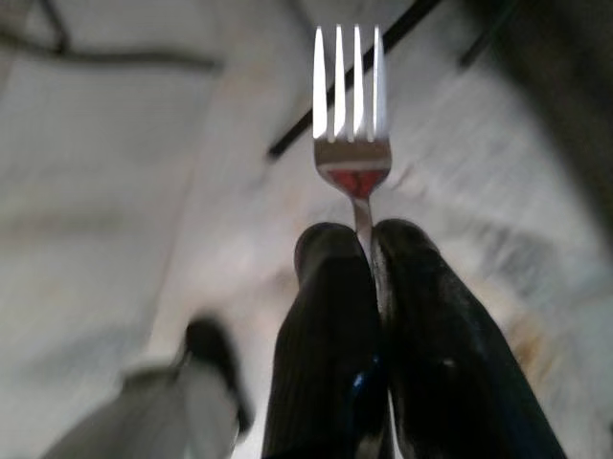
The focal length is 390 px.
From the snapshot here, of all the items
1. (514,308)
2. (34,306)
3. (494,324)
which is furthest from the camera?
(514,308)

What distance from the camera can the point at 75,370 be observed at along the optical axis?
1.919 feet

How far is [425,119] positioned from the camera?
765mm

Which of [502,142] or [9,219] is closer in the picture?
[9,219]

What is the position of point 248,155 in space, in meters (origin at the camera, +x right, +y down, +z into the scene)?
(-0.096, -0.117, 0.671)

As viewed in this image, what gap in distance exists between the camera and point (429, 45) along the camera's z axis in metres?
0.820

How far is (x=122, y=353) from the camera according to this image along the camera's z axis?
597 mm

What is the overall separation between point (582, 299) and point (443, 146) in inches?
17.20

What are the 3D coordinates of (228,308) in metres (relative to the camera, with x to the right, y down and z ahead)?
(-0.125, 0.144, 0.633)

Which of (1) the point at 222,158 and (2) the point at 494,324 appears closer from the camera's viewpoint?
(2) the point at 494,324

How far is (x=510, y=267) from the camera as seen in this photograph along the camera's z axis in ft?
2.463

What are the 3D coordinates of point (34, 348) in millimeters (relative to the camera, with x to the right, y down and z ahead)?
(-414, 196, 581)

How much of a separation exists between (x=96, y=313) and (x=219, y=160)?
31.8 centimetres

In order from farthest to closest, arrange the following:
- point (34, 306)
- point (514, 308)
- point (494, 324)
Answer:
1. point (514, 308)
2. point (34, 306)
3. point (494, 324)

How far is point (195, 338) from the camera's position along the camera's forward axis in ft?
1.988

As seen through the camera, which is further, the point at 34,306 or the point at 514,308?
the point at 514,308

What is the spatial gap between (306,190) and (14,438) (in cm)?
58.6

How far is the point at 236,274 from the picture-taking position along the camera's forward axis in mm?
641

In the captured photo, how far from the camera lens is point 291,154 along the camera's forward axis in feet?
2.238

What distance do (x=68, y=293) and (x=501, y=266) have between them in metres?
0.776

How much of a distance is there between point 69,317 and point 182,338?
0.177 metres

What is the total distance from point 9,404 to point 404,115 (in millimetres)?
824

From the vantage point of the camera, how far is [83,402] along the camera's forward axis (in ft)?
1.904
